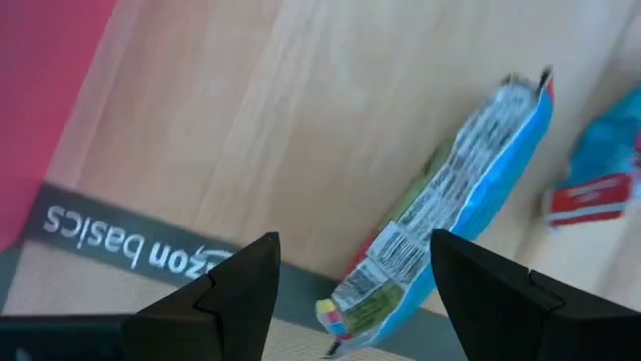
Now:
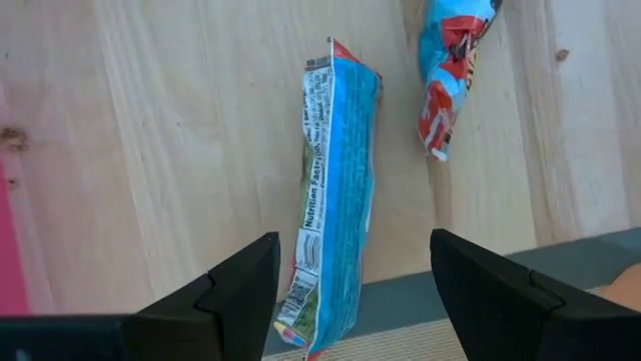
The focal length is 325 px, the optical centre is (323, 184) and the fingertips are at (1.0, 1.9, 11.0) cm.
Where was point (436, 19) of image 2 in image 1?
[636, 116]
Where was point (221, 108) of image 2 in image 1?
[391, 61]
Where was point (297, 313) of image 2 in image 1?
[356, 302]
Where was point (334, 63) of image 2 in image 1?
[541, 96]
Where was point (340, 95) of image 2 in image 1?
[528, 128]
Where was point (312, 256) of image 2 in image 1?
[392, 254]
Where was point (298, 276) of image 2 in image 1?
[366, 265]
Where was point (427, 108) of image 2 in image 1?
[589, 190]
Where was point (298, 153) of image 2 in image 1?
[432, 149]
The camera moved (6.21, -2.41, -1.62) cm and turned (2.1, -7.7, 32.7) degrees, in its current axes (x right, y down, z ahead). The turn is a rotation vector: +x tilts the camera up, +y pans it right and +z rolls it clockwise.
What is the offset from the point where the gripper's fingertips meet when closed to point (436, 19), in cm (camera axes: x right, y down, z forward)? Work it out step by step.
In image 1: (636, 116)
Lens distortion: small
Without the rotation = (636, 116) rotated by (-2.1, 7.7, -32.7) degrees = (624, -71)
Shift in x = 624 − 436 = 188 px
Pixels from centre = 624 − 323 = 301 px
Depth = (focal length × move right − pixels from centre × move ahead) / shift = (325 × 6.21 − 301 × (-1.62)) / 188 = (2018.25 − (-487.62)) / 188 = 2505.87 / 188 = 13.3 cm
Right of the camera = (x − centre x) × depth / focal length = (436 − 323) × 13.3 / 325 = 4.6 cm
Down from the camera = (y − centre y) × depth / focal length = (19 − 184) × 13.3 / 325 = -6.8 cm
From the fingertips = (right, down, depth) − fingertips = (4.6, -6.8, 13.3) − (1.0, 1.9, 11.0) = (3.6, -8.7, 2.3) cm
Would the fingertips close on that exact spot? no
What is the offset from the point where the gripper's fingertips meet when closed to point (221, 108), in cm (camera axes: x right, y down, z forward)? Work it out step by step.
In image 1: (391, 61)
Lens distortion: small
Without the rotation = (391, 61) rotated by (-2.1, 7.7, -32.7) degrees = (358, 42)
Shift in x = 358 − 221 = 137 px
Pixels from centre = 358 − 323 = 35 px
Depth = (focal length × move right − pixels from centre × move ahead) / shift = (325 × 6.21 − 35 × (-1.62)) / 137 = (2018.25 − (-56.7)) / 137 = 2074.95 / 137 = 15.1 cm
Right of the camera = (x − centre x) × depth / focal length = (221 − 323) × 15.1 / 325 = -4.7 cm
Down from the camera = (y − centre y) × depth / focal length = (108 − 184) × 15.1 / 325 = -3.5 cm
From the fingertips = (right, down, depth) − fingertips = (-4.7, -3.5, 15.1) − (1.0, 1.9, 11.0) = (-5.7, -5.4, 4.1) cm
Would the fingertips close on that exact spot? no
